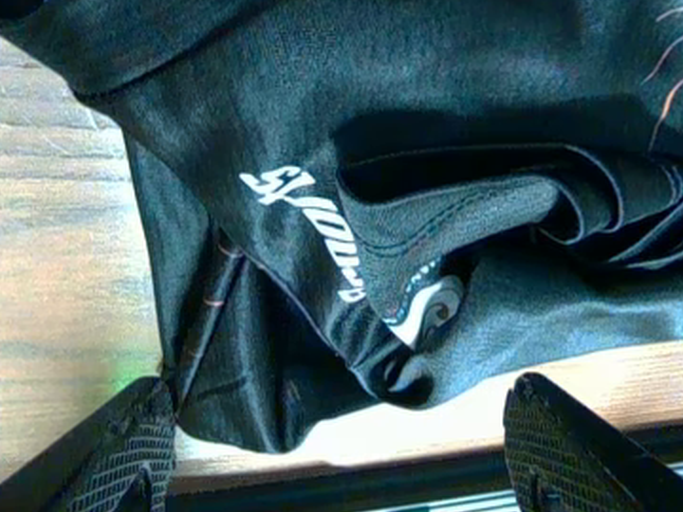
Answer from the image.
In the left-right direction, the fabric at pixel column 608, row 120 is displaced from the claw by 0.05 m to the right.
Along the gripper's pointing direction, the fabric at pixel column 608, row 120 lies ahead of the fingertips by 0.04 m.
